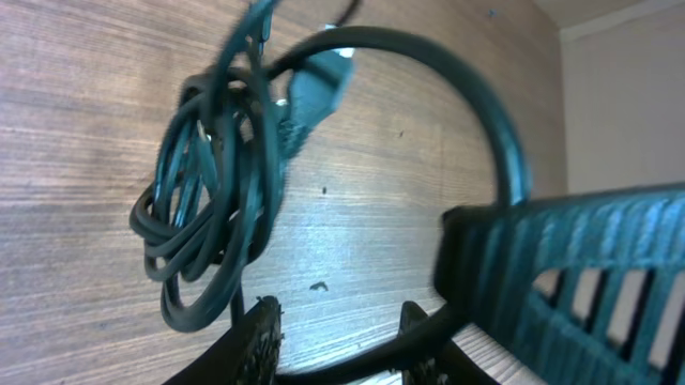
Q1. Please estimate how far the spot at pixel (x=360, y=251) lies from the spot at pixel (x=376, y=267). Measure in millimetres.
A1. about 28 mm

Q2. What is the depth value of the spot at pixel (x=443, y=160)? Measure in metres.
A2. about 0.426 m

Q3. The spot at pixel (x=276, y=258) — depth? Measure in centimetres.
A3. about 27.0 cm

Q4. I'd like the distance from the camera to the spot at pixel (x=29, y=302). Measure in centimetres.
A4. about 17.6 cm

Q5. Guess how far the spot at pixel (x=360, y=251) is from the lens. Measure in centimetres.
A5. about 32.8 cm

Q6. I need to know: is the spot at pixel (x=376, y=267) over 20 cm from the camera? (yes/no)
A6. yes

